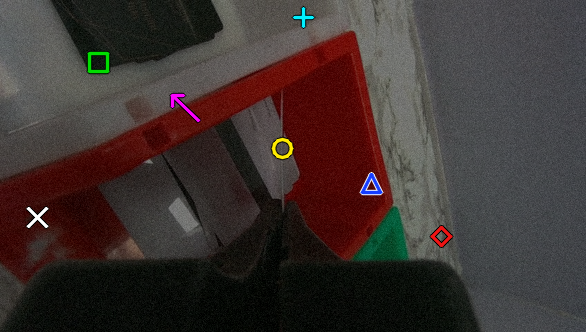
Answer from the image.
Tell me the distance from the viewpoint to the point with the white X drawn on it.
101 mm

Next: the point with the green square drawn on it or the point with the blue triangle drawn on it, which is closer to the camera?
the point with the green square drawn on it

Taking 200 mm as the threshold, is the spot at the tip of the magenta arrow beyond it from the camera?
no

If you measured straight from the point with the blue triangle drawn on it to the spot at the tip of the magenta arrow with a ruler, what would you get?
141 mm

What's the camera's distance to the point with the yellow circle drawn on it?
227 mm

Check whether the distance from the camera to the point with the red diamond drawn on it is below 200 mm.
no

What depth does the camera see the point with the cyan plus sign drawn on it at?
170 mm

